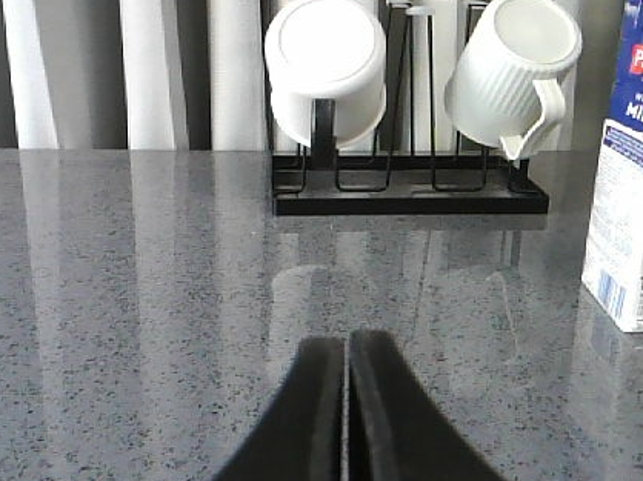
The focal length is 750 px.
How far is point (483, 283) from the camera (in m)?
0.478
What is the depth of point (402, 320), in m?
0.429
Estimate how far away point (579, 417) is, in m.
0.345
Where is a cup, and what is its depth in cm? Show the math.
Pixel: (503, 94)
Opposite edges: (482, 143), (555, 4)
Apparent size = sqrt((555 - 482)^2 + (143 - 4)^2) = 157 px
Physical size ≈ 11.6 cm
Distance from the camera = focal length * physical size / apparent size = 750 * 11.6 / 157 = 55.4 cm
